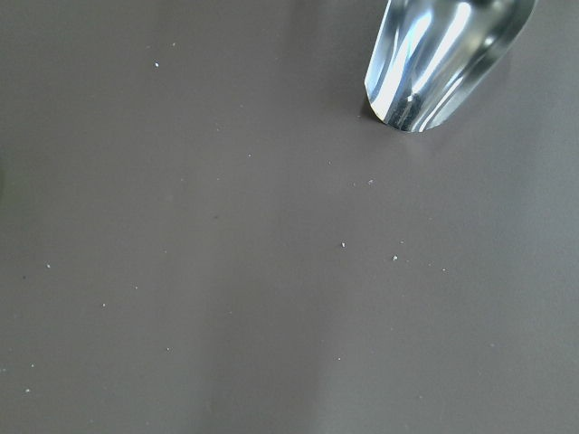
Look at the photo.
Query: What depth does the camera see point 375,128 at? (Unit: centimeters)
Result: 33.5 centimeters.
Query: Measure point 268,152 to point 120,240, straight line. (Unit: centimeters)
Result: 14.6 centimeters.
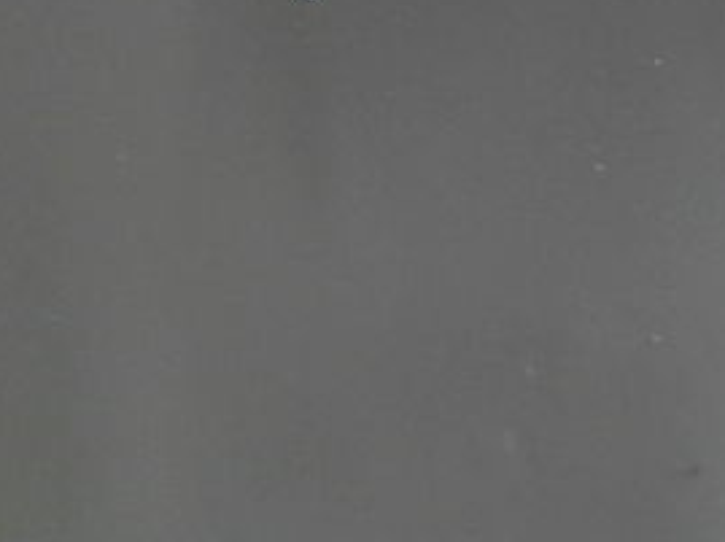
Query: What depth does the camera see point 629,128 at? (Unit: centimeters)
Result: 29.2 centimeters.
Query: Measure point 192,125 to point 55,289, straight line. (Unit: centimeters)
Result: 5.6 centimeters.
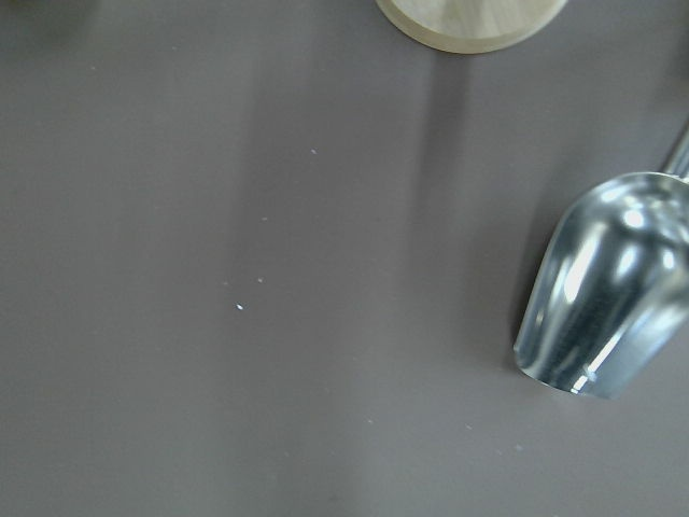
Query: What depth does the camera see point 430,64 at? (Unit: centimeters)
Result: 34.2 centimeters.
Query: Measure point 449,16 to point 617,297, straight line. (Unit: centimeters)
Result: 21.2 centimeters.
